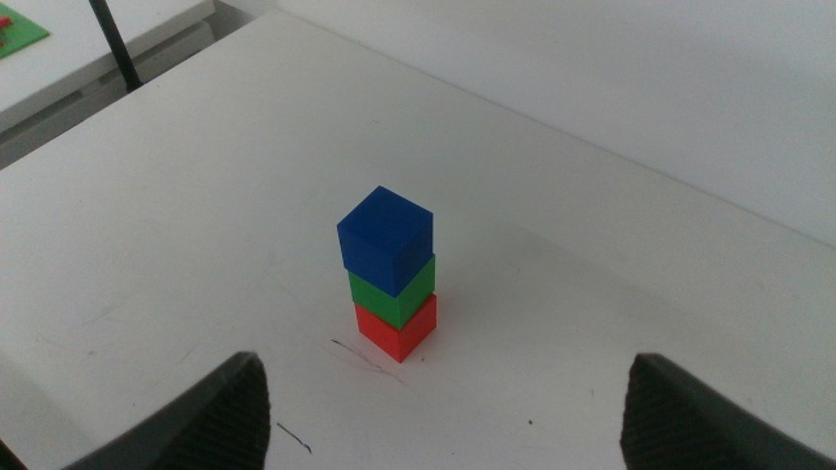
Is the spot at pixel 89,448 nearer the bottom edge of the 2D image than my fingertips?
Yes.
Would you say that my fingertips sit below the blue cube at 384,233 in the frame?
Yes.
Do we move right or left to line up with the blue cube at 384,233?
For the blue cube at 384,233, it's left.
